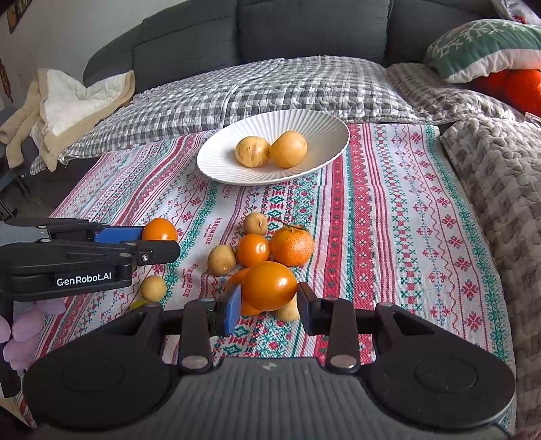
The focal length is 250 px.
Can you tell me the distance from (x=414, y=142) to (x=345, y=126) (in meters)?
0.113

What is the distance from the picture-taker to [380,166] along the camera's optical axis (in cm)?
29.8

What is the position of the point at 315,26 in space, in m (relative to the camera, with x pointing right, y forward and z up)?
(0.161, 0.639, 0.694)

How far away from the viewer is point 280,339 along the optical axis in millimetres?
178

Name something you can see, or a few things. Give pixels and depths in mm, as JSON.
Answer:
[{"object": "patterned cloth", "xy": [388, 210], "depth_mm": 239}]

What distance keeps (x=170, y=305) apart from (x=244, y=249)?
0.091m

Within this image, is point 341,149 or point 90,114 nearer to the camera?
point 341,149

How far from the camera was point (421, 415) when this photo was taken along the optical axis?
33 mm

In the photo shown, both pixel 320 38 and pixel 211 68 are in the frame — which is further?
pixel 211 68

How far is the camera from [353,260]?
212 mm

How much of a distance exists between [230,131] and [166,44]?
917 millimetres

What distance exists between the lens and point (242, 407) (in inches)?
1.65

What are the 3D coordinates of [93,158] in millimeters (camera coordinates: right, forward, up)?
(-537, 618, 221)

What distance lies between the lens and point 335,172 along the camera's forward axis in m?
0.307

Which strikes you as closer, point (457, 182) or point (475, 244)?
point (475, 244)

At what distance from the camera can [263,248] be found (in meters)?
0.217

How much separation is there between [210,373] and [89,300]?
10.52 inches

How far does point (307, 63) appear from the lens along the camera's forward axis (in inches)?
26.16
